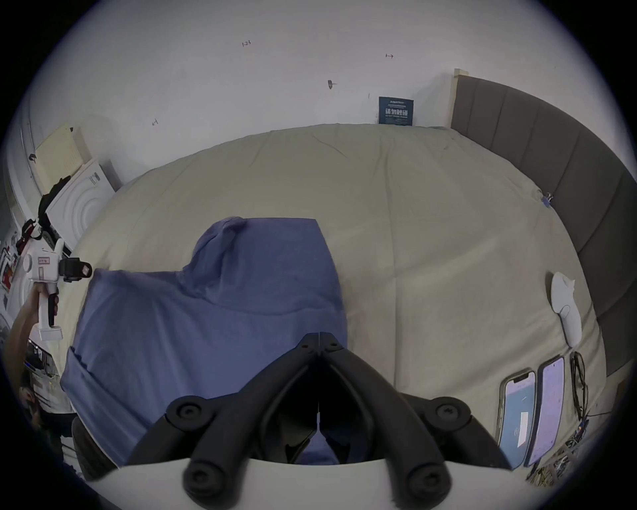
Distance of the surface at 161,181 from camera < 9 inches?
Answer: Nope.
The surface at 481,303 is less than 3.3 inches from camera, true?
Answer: Nope.
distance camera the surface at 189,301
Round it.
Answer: 8 inches.
